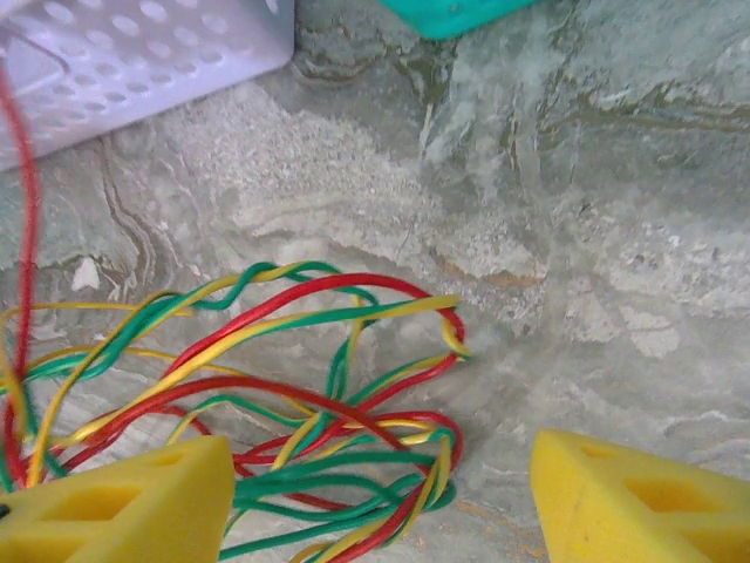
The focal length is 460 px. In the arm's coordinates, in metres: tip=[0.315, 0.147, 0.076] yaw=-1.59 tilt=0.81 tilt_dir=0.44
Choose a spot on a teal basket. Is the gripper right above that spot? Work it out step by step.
Teal basket: pixel (436, 18)
Going straight down, the gripper lands at: (456, 438)
Gap right in the picture: about 0.007 m, ignoring height (the point only appears left of the landing spot because of the viewpoint)
Gap up in the picture: about 0.138 m
Picture right, in the arm's axes = (cos(yaw), sin(yaw)) = (cos(-1.59), sin(-1.59)) = (-0.019, -1.000)
Picture up, in the arm's axes = (-sin(yaw), cos(yaw)) = (1.000, -0.019)
Move = gap right * picture right + gap up * picture up = 0.007 * (-0.019, -1.000) + 0.138 * (1.000, -0.019) = (0.138, -0.010) m
Target = tip + move = (0.315, 0.147) + (0.138, -0.010) = (0.453, 0.137) m
Length of the move = sqrt(0.138^2 + (-0.010)^2) = 0.138 m
Lined up (within 0.02 m)? 0.138 >= 0.02, so no
